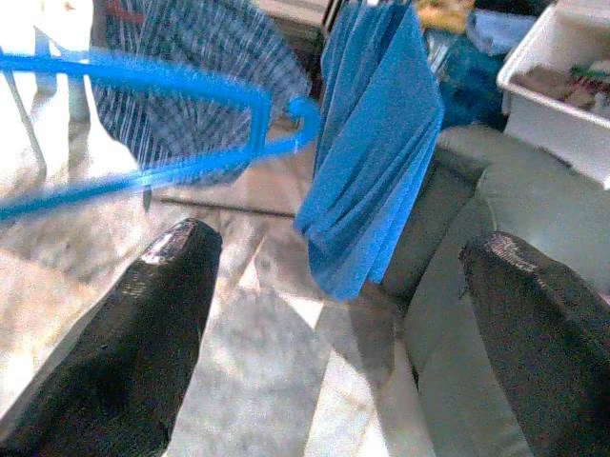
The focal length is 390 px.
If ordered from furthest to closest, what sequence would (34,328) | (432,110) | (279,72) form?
(34,328) → (432,110) → (279,72)

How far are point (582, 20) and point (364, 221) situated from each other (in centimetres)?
63.0

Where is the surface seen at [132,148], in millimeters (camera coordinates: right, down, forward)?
(-324, -143, 721)

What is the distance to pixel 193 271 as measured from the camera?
7.9 cm

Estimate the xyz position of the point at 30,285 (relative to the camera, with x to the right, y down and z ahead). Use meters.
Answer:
(-0.631, 0.139, 0.886)

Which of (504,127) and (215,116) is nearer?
(215,116)

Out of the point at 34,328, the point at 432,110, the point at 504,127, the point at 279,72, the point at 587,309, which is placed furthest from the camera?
the point at 504,127

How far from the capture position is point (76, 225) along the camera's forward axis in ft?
3.42

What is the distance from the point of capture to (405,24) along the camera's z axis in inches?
25.11

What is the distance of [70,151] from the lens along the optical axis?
1250 millimetres

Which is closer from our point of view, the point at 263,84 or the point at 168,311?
the point at 168,311

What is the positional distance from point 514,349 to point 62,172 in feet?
4.45

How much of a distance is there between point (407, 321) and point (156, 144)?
715mm

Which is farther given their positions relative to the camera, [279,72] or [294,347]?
[294,347]

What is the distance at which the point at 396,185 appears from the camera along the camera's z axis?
685 mm

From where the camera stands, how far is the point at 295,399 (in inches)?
33.55

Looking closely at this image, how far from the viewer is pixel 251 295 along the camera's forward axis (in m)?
1.02

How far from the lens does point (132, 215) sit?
3.686 ft

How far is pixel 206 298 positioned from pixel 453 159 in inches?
32.91

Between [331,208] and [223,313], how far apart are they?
1.264ft

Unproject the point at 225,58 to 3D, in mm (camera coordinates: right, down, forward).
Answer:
(-117, -242, 562)

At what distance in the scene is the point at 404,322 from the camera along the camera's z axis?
1.00 metres

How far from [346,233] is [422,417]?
1.540 ft
